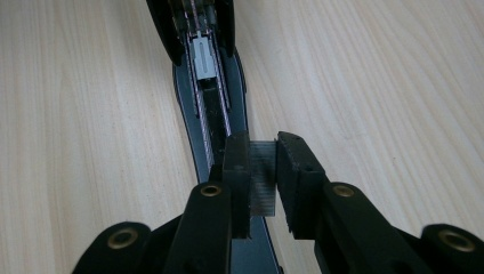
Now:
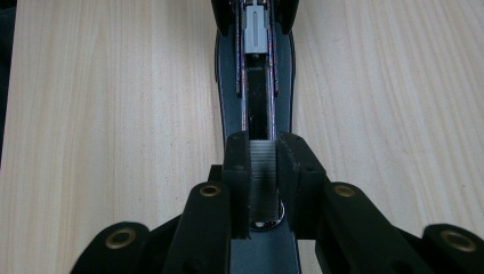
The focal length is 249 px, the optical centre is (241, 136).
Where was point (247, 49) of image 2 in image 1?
[198, 76]
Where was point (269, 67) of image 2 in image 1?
[219, 89]
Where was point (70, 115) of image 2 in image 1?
[47, 155]
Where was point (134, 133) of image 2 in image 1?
[111, 161]
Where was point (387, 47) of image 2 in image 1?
[320, 52]
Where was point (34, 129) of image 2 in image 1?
[14, 173]
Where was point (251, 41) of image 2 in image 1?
[201, 68]
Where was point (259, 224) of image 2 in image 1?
hidden
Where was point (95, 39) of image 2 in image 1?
[60, 80]
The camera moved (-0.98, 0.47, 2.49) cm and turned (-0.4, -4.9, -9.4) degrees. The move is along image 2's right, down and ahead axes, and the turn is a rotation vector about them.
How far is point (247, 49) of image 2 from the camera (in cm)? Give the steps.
Match in image 1: (198, 76)
Lens distortion: small
Without the rotation = (198, 76) rotated by (0.4, 4.9, 9.4) degrees = (230, 70)
Disparity in y = 70 - 49 = 21 px
Pixels from centre = 70 - 136 = -66 px
Depth = (focal length · move down - pixels from centre · move ahead) / disparity = (249 · 0.47 - (-66) · 2.49) / 21 = (117.03 - (-164.34)) / 21 = 281.37 / 21 = 13.4 cm
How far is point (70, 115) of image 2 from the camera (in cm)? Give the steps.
Match in image 1: (47, 155)
Lens distortion: small
Without the rotation = (47, 155) rotated by (0.4, 4.9, 9.4) degrees = (79, 124)
Disparity in x = 79 - 70 = 9 px, too small to triangulate
Estimated depth ≈ 17.3 cm
